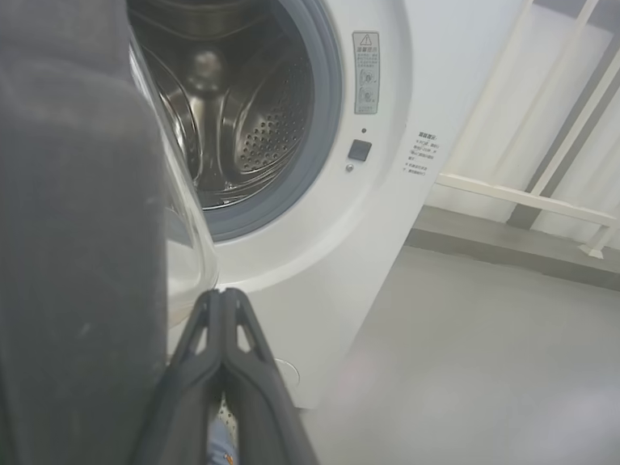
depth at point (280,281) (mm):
498
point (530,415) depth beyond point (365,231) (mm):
343
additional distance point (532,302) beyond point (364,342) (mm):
363
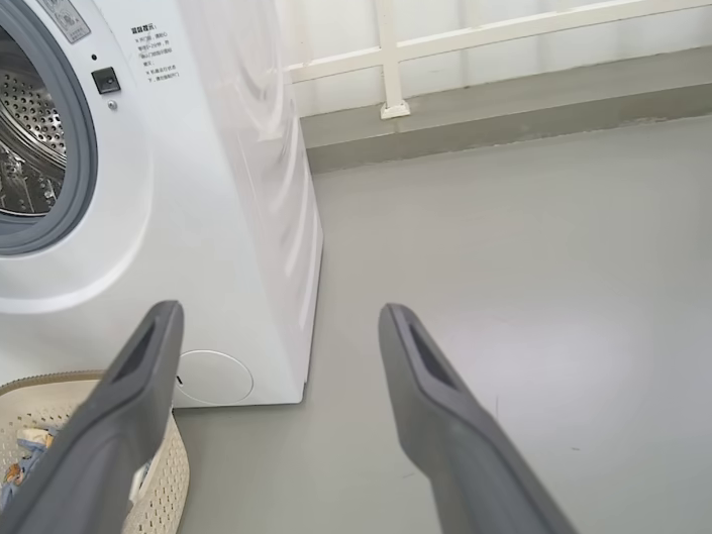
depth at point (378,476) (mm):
552
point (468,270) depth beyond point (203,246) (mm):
334
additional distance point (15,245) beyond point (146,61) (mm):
132
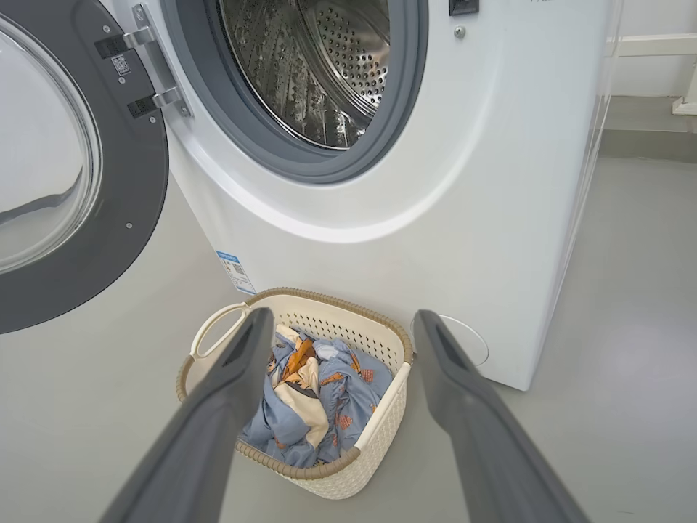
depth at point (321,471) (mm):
317
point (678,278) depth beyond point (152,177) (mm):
105
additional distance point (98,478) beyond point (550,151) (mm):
228
